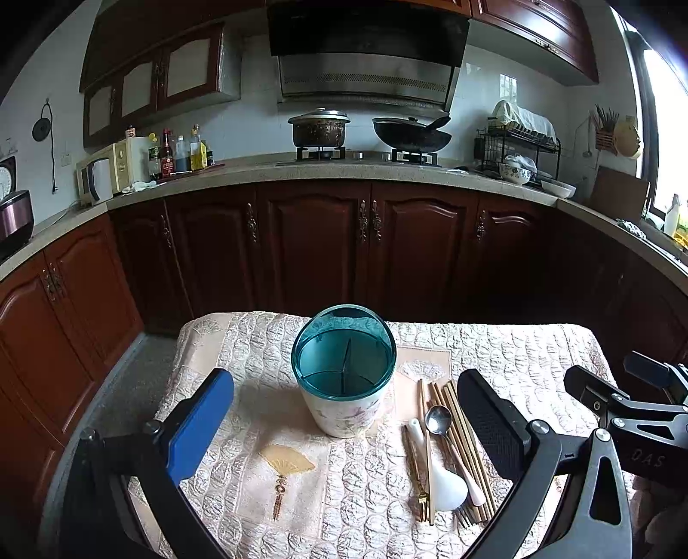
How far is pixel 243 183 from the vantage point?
816mm

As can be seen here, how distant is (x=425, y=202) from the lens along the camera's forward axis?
84.8 centimetres

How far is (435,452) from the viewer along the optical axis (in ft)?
0.97

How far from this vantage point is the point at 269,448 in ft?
0.98

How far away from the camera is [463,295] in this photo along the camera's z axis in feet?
3.40

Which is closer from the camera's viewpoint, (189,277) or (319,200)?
(319,200)

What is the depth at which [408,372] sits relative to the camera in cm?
41.1

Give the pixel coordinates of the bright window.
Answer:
(665,141)

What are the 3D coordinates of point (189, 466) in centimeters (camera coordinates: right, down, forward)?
(-5.1, 5.7, 6.3)

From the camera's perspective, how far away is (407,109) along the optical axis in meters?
1.11

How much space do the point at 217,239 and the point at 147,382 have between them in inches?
30.52

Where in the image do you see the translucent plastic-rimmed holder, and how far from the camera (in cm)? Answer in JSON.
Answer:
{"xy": [344, 369], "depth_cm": 31.4}

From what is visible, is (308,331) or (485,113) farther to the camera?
(485,113)

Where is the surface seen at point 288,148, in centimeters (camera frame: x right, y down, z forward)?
(-29.4, -78.3, 123.0)

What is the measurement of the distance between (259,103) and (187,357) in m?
1.34

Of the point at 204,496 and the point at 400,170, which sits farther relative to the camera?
the point at 400,170

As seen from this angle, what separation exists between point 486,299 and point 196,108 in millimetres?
1818

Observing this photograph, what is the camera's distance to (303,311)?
110.0cm

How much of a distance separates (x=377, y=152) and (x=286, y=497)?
1.43 m
